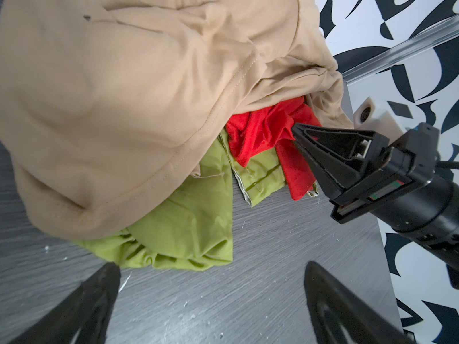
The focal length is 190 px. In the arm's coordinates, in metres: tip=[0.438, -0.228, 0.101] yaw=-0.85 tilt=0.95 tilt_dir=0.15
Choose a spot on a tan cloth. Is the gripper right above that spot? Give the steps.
Tan cloth: pixel (120, 104)
Where the gripper would land: (157, 260)
Gap right in the picture ≈ -0.044 m
Gap up in the picture ≈ 0.088 m
Picture right, in the arm's axes = (cos(yaw), sin(yaw)) = (cos(-0.85), sin(-0.85)) = (0.660, -0.751)
Picture up, in the arm's axes = (-sin(yaw), cos(yaw)) = (0.751, 0.660)
Move = gap right · picture right + gap up · picture up = -0.044 · (0.660, -0.751) + 0.088 · (0.751, 0.660) = (0.037, 0.091) m
New position = tip + move = (0.438, -0.228) + (0.037, 0.091) = (0.475, -0.137) m
Distance to move = √(0.037² + 0.091²) = 0.098 m
Lined up (within 0.02 m)? 0.098 ≥ 0.02, so no
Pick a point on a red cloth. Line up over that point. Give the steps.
Red cloth: pixel (260, 134)
Where the gripper would land: (157, 260)
Gap right in the picture ≈ 0.100 m
Gap up in the picture ≈ 0.113 m
Picture right, in the arm's axes = (cos(yaw), sin(yaw)) = (cos(-0.85), sin(-0.85)) = (0.660, -0.751)
Picture up, in the arm's axes = (-sin(yaw), cos(yaw)) = (0.751, 0.660)
Move = gap right · picture right + gap up · picture up = 0.100 · (0.660, -0.751) + 0.113 · (0.751, 0.660) = (0.151, -0.001) m
New position = tip + move = (0.438, -0.228) + (0.151, -0.001) = (0.589, -0.229) m
Distance to move = √(0.151² + (-0.001)²) = 0.151 m
Lined up already (within 0.02 m)? 0.151 ≥ 0.02, so no
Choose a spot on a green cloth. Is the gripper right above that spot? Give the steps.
Green cloth: pixel (188, 232)
Where the gripper would land: (157, 260)
Gap right in the picture ≈ 0.014 m
Gap up in the picture ≈ 0.019 m
Picture right, in the arm's axes = (cos(yaw), sin(yaw)) = (cos(-0.85), sin(-0.85)) = (0.660, -0.751)
Picture up, in the arm's axes = (-sin(yaw), cos(yaw)) = (0.751, 0.660)
Move = gap right · picture right + gap up · picture up = 0.014 · (0.660, -0.751) + 0.019 · (0.751, 0.660) = (0.024, 0.002) m
New position = tip + move = (0.438, -0.228) + (0.024, 0.002) = (0.462, -0.226) m
Distance to move = √(0.024² + 0.002²) = 0.024 m
Lined up (within 0.02 m)? 0.024 ≥ 0.02, so no
